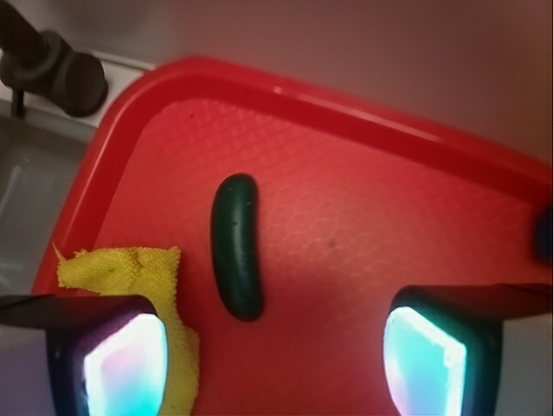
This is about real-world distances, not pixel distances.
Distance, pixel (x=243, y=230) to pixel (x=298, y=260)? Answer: 1.6 in
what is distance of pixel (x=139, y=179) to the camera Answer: 7.7 in
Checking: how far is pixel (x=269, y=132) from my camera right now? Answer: 7.6 in
